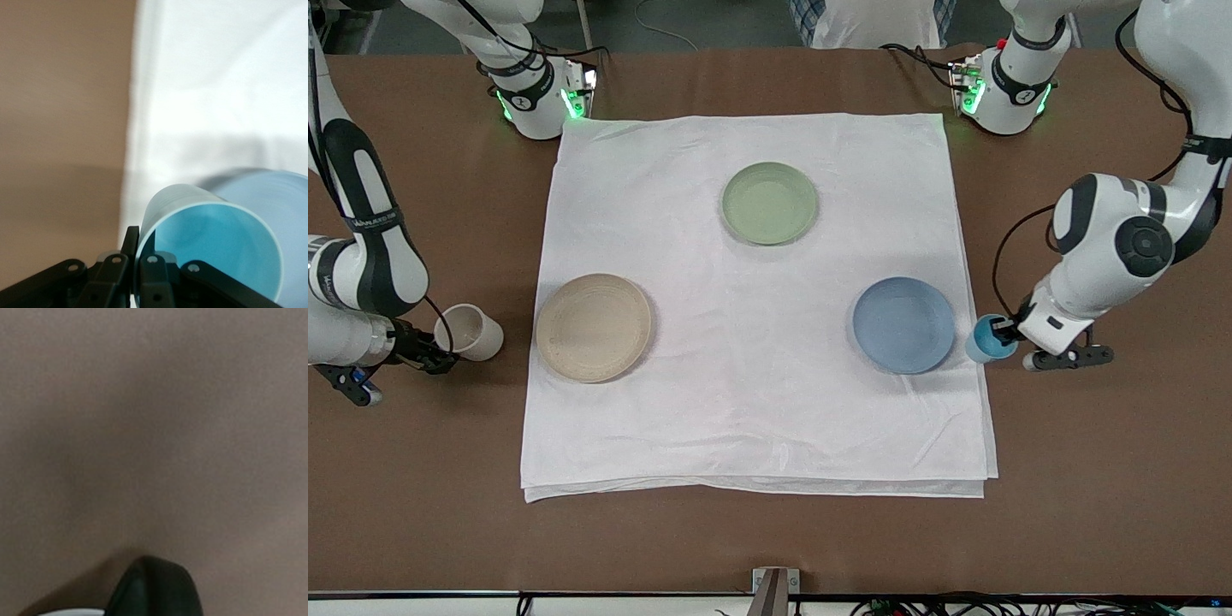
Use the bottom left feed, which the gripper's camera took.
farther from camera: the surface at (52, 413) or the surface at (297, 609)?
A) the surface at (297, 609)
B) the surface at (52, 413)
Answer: A)
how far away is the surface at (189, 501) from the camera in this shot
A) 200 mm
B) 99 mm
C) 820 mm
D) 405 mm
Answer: A)
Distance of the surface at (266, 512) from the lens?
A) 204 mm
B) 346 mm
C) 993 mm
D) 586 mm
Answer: A)
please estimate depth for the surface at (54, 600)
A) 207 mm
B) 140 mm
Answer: A)
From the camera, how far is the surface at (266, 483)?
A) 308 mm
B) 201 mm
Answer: B)
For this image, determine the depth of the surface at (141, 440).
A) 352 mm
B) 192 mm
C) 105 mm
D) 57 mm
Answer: B)
